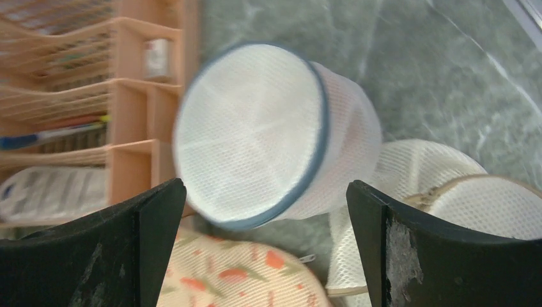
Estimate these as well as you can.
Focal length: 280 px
Q1. Does point [473, 173] fall at a range of less than 0.4 metres from the camera?
A1. yep

Q2. What is the depth value of point [78, 167]?
A2. 0.399 metres

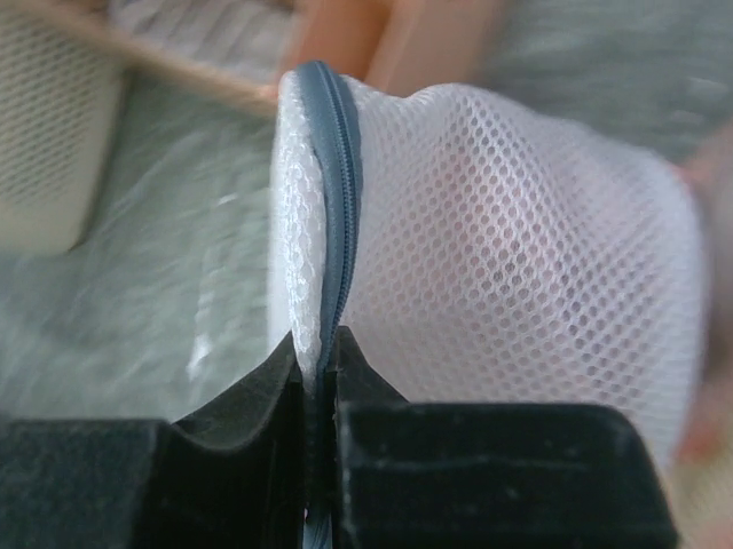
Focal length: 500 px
Q3. Does point [213, 365] fall at a range of less than 0.25 metres from the camera?
A3. nope

Q4. What is the depth value of point [305, 150]?
A4. 0.116 metres

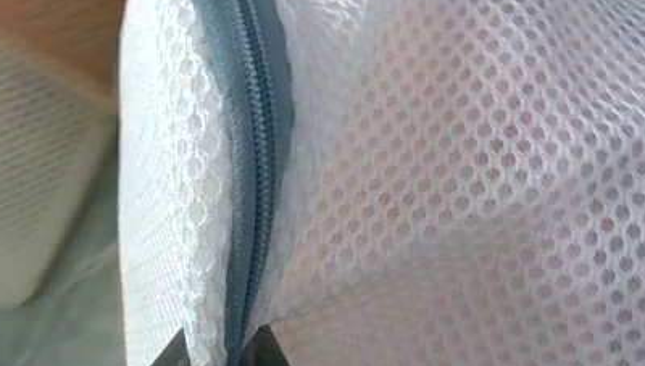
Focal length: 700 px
Q5. Does point [547, 337] fall at a range of less than 0.2 metres from the camera?
A5. yep

Q6. What is the depth value of point [444, 199]?
A6. 0.138 metres

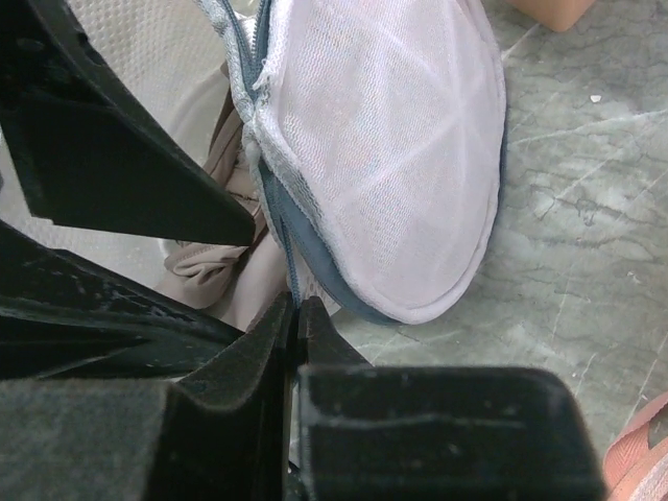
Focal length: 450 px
Q7. Does point [515, 308] fall at a range of less than 0.1 metres from the camera?
A7. nope

Q8. What is the depth value of point [616, 34]?
A8. 0.221 metres

